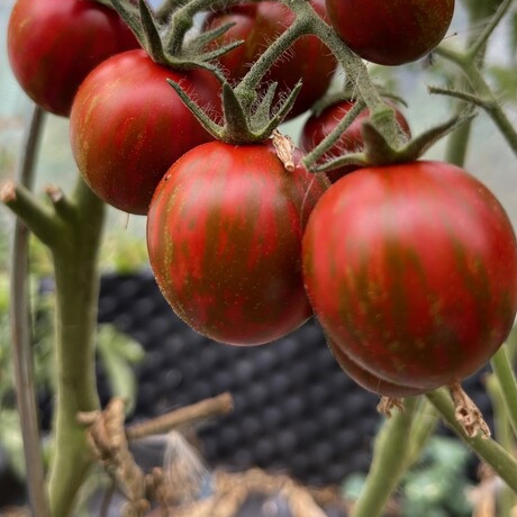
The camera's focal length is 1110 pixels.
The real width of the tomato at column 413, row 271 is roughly 4.7 cm.
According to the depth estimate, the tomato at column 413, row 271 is 22.2 cm from the camera.
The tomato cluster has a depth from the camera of 24.4 cm.
